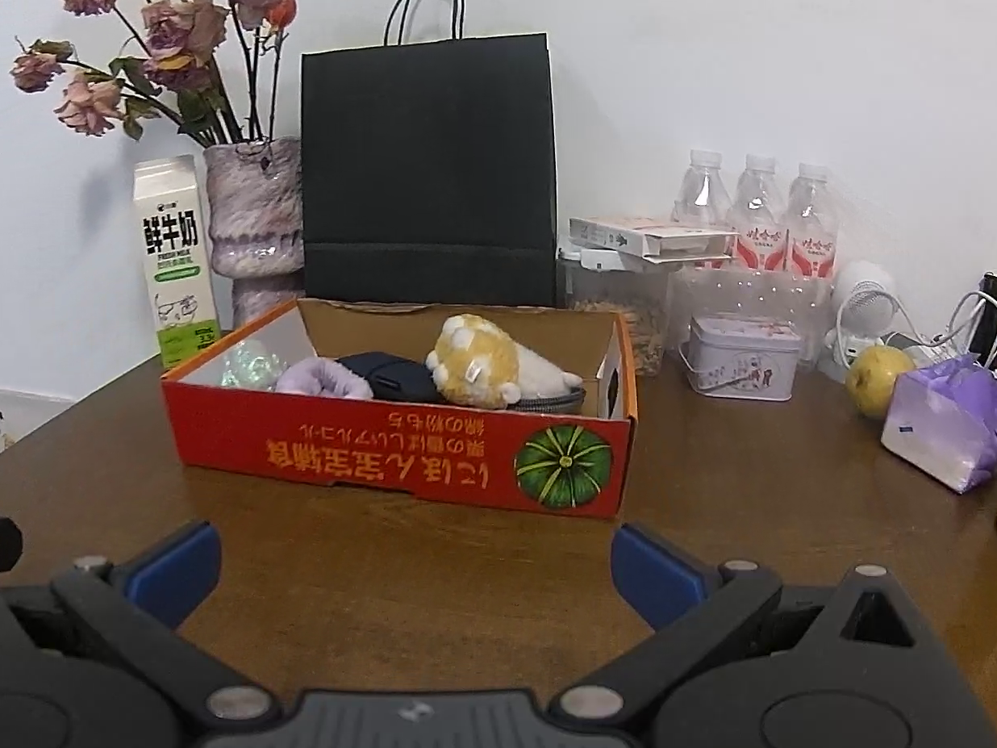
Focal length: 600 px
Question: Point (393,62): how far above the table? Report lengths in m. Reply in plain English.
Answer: It's 0.306 m up.

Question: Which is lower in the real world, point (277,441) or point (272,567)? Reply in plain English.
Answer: Point (272,567) is lower.

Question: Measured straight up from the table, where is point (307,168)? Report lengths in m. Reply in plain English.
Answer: It's 0.205 m up.

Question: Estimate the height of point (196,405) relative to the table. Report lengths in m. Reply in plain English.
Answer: It's 0.056 m up.

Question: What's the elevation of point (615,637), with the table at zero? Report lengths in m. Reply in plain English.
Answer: Its height is 0.000 m.

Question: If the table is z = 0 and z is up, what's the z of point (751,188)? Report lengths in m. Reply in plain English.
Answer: Its height is 0.188 m.

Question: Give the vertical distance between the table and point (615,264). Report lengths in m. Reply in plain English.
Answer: Its height is 0.114 m.

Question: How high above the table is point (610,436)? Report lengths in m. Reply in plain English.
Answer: It's 0.061 m up.

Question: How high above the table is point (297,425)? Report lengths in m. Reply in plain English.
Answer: Its height is 0.049 m.

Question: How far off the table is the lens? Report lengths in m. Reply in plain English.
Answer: The camera is at 0.222 m.

